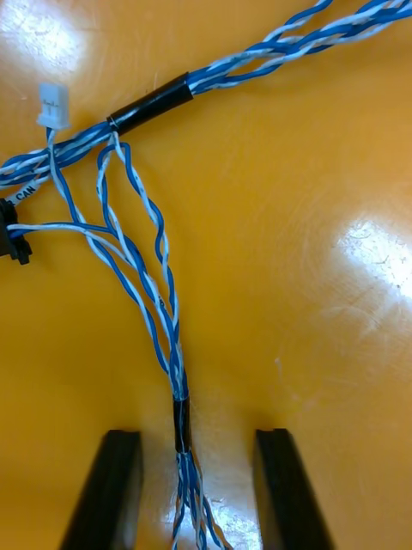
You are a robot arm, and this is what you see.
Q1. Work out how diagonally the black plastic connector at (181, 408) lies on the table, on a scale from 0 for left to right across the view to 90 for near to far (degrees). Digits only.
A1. 87

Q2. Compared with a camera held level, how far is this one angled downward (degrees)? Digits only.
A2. 77

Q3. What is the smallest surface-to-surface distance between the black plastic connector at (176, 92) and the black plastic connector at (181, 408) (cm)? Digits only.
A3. 7.0

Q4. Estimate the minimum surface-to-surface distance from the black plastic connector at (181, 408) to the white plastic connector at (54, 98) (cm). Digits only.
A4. 7.3

